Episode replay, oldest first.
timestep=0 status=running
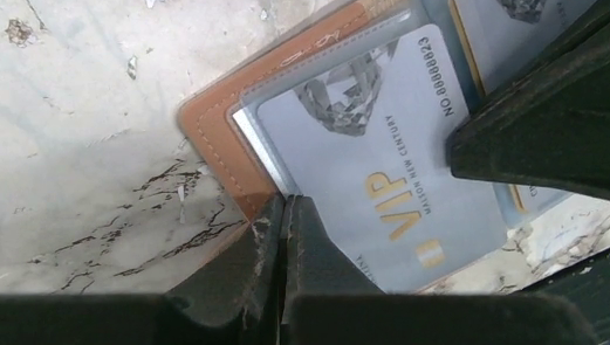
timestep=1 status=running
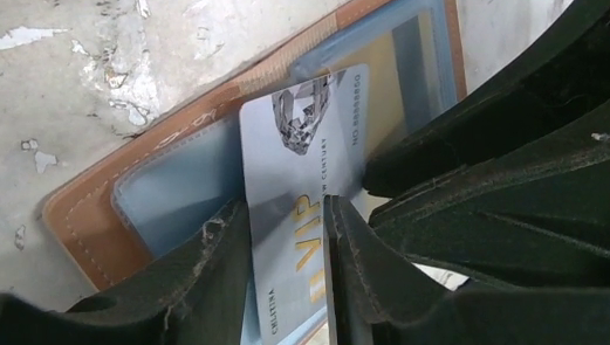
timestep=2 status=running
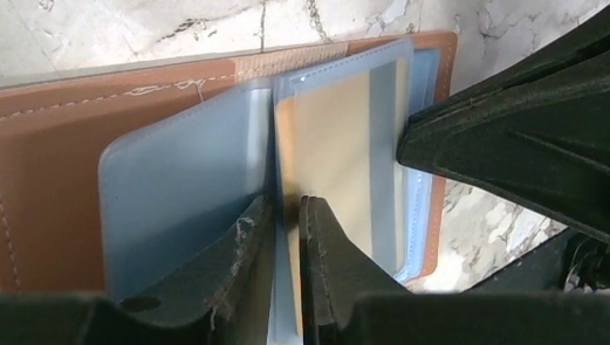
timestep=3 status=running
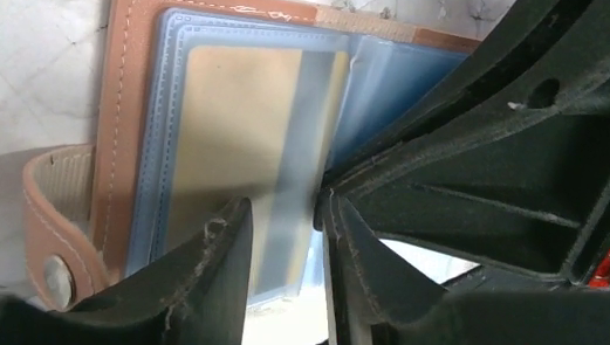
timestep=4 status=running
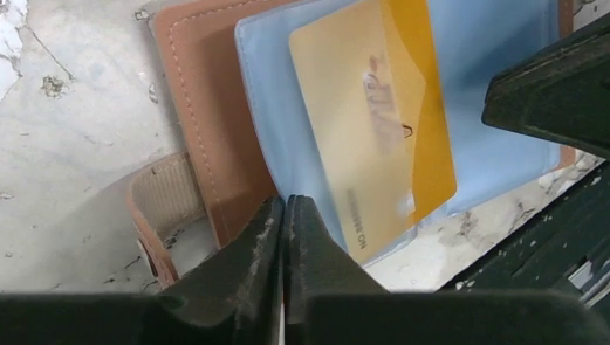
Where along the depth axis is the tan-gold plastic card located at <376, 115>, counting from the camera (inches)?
6.3

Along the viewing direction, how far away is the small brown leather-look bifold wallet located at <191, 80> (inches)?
5.6

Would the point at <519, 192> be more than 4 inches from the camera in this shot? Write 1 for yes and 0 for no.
1

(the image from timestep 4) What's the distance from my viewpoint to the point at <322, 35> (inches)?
5.6

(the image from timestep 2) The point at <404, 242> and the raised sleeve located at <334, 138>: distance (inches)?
2.8

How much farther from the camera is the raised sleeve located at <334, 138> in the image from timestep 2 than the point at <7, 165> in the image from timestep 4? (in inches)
1.1

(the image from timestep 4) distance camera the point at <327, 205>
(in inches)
6.3

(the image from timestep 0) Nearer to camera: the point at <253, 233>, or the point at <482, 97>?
point at <253, 233>

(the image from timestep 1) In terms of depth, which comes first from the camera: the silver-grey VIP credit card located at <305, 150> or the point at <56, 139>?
point at <56, 139>

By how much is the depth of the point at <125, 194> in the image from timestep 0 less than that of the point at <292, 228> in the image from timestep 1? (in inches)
1.2

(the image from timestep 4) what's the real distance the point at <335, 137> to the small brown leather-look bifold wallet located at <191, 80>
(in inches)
1.8

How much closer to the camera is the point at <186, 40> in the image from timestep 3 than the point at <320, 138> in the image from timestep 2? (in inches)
1.3

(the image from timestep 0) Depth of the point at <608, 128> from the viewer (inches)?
4.8

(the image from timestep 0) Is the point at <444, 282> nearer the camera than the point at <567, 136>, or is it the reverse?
point at <567, 136>

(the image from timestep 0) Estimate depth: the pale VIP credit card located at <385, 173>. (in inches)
6.2

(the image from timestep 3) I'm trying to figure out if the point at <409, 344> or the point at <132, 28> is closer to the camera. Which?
point at <409, 344>

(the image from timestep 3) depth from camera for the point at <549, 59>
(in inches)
5.0

